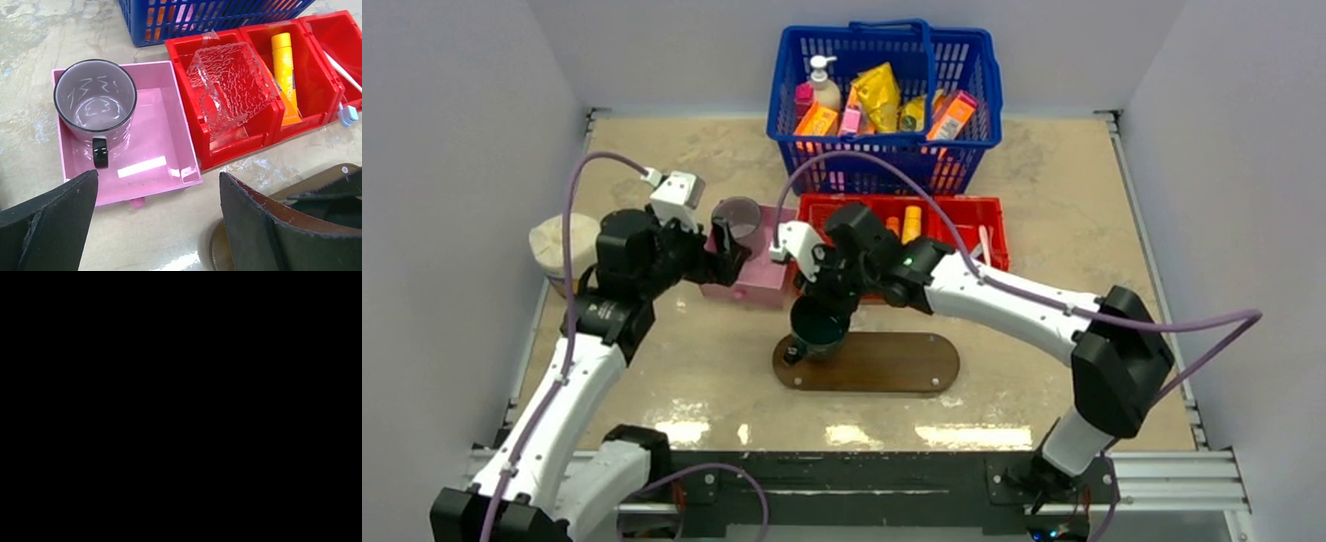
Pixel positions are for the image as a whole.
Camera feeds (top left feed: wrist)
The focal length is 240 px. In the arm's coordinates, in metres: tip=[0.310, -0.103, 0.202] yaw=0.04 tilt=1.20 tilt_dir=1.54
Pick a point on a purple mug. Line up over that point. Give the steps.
Purple mug: at (95, 102)
Going straight down, the gripper lands at: (142, 196)
Error right in the picture ≈ -0.068 m
Error up in the picture ≈ 0.133 m
Picture right, in the arm's axes = (cos(yaw), sin(yaw)) = (cos(0.04), sin(0.04)) = (0.999, 0.040)
Picture up, in the arm's axes = (-sin(yaw), cos(yaw)) = (-0.040, 0.999)
Move = error right * picture right + error up * picture up = -0.068 * (0.999, 0.040) + 0.133 * (-0.040, 0.999) = (-0.073, 0.130) m
New position = tip + move = (0.310, -0.103) + (-0.073, 0.130) = (0.237, 0.027) m
Distance to move = sqrt((-0.073)^2 + 0.130^2) = 0.149 m
Lined up to begin with (within 0.02 m)? 0.149 >= 0.02, so no
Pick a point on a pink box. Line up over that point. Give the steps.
Pink box: at (149, 136)
Going straight down, the gripper lands at: (142, 196)
Error right in the picture ≈ 0.012 m
Error up in the picture ≈ 0.093 m
Picture right, in the arm's axes = (cos(yaw), sin(yaw)) = (cos(0.04), sin(0.04)) = (0.999, 0.040)
Picture up, in the arm's axes = (-sin(yaw), cos(yaw)) = (-0.040, 0.999)
Move = error right * picture right + error up * picture up = 0.012 * (0.999, 0.040) + 0.093 * (-0.040, 0.999) = (0.008, 0.093) m
New position = tip + move = (0.310, -0.103) + (0.008, 0.093) = (0.318, -0.010) m
Distance to move = sqrt(0.008^2 + 0.093^2) = 0.093 m
Lined up to begin with (within 0.02 m)? 0.093 >= 0.02, so no
